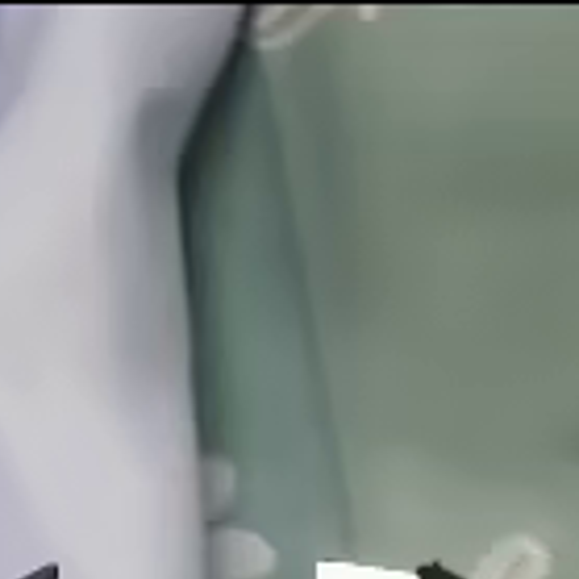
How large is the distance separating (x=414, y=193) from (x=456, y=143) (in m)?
0.012

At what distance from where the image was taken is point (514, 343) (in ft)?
0.564

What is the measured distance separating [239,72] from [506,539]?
103 mm

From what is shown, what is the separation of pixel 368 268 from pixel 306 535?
0.068 metres

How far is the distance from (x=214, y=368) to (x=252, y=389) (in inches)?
0.42

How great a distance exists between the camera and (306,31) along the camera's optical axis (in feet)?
0.579

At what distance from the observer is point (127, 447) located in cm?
22.1

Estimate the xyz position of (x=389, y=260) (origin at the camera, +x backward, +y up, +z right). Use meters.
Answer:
(-0.181, 0.005, 0.018)

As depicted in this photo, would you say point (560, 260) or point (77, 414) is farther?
point (77, 414)

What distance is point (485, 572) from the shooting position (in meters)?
0.189

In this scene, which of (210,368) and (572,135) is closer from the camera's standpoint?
(572,135)

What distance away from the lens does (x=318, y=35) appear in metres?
0.175

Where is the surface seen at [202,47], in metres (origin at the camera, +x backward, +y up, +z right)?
(-0.186, 0.045, -0.017)

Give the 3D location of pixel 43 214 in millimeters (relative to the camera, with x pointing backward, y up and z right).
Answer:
(-214, 17, -55)

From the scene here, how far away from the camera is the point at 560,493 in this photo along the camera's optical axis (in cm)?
17.5

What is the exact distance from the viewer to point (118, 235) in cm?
20.4

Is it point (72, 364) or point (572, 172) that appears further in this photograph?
point (72, 364)

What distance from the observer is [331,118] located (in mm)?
179

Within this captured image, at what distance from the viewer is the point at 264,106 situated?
0.610ft

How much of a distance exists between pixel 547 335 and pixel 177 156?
0.272ft

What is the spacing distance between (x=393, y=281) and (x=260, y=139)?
3.8 centimetres
